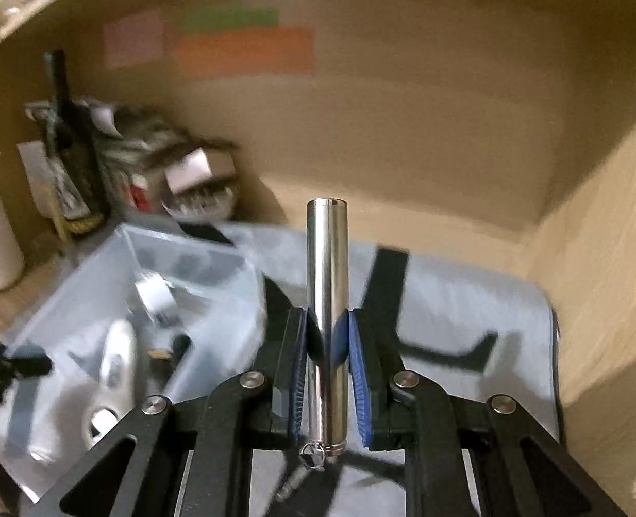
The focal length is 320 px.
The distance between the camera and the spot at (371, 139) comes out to 14.3 inches.
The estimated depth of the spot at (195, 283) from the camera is 12.0 inches.
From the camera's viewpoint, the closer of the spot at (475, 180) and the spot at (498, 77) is the spot at (498, 77).
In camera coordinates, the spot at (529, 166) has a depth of 12.4 inches.
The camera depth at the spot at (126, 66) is 14.9 inches.
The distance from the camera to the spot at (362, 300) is 12.7 inches.
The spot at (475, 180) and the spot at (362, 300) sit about 8.1 inches from each other.
